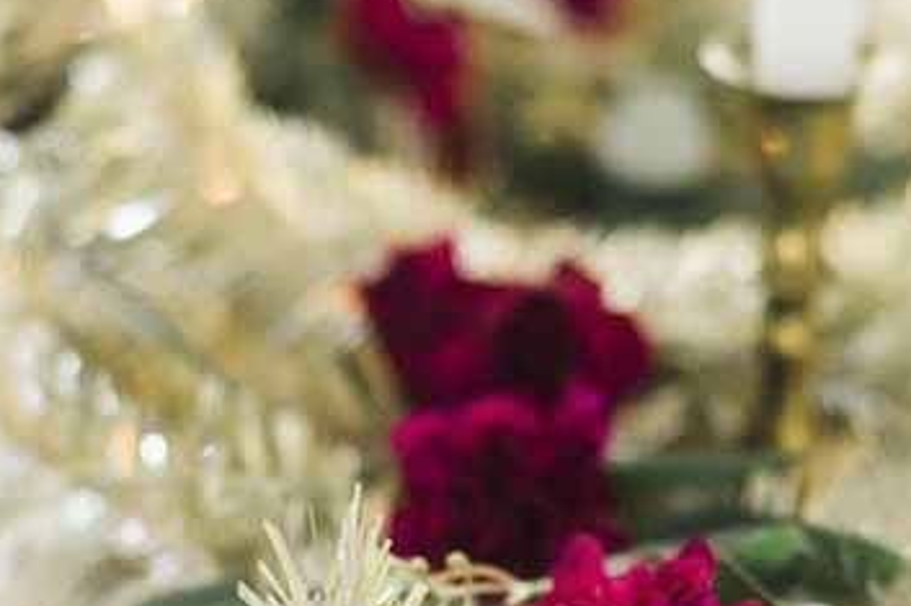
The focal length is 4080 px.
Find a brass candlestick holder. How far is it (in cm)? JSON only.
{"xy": [790, 261], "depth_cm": 75.6}
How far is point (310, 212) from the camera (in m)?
0.824
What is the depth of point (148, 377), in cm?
74.5
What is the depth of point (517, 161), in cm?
98.8
